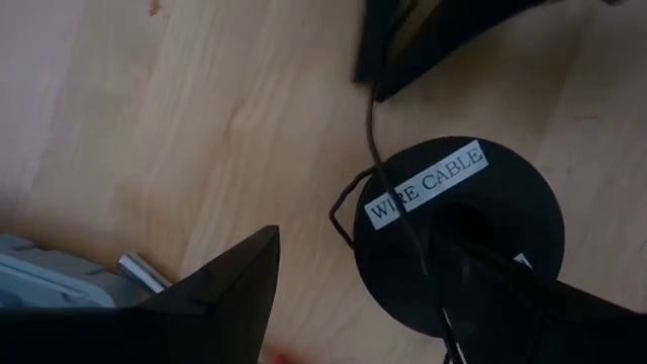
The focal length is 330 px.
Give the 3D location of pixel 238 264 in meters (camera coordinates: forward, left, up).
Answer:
(0.076, 0.020, -0.019)

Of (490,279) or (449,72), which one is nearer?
(490,279)

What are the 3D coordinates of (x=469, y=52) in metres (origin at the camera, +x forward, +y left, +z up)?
(0.136, -0.060, 0.055)

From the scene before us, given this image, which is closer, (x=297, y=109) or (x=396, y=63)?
(x=396, y=63)

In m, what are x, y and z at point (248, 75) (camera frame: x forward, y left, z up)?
(0.147, 0.035, 0.049)

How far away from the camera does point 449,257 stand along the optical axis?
90 millimetres

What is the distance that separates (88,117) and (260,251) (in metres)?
0.131

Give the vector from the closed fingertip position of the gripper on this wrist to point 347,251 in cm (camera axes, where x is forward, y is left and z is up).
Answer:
(3.6, 0.1, -1.1)

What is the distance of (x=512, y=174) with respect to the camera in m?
0.102

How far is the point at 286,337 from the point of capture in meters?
0.150

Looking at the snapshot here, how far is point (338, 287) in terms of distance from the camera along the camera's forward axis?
0.480 ft

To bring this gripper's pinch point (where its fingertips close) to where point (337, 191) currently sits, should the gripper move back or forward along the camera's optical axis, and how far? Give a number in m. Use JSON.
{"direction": "forward", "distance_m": 0.035}

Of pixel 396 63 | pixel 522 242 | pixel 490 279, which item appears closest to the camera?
pixel 490 279

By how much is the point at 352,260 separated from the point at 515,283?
0.084 m

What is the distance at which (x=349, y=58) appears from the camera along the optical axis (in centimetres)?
14.2

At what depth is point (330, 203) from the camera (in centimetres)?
14.5

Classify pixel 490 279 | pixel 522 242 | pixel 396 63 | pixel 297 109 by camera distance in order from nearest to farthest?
pixel 490 279 < pixel 522 242 < pixel 396 63 < pixel 297 109

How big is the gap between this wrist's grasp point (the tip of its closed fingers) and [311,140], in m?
0.055

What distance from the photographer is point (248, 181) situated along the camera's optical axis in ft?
0.489

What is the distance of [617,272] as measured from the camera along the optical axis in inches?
5.24

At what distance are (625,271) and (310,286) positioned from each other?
5.14 inches

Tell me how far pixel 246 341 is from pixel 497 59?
13.9 cm

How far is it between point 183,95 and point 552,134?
0.161 metres

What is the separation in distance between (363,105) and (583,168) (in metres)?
0.094

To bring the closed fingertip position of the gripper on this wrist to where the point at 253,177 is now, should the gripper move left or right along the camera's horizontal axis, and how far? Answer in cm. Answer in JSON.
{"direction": "left", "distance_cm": 4.3}

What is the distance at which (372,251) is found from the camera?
10.6 centimetres
